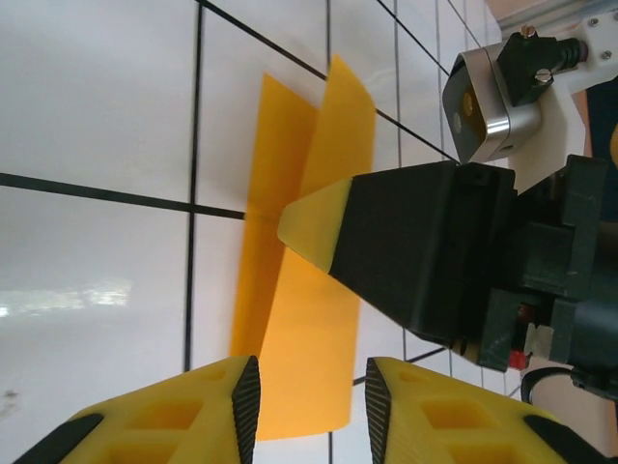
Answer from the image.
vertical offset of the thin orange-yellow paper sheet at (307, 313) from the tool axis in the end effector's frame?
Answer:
6.6 cm down
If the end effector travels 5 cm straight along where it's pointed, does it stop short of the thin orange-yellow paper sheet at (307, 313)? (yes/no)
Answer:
yes
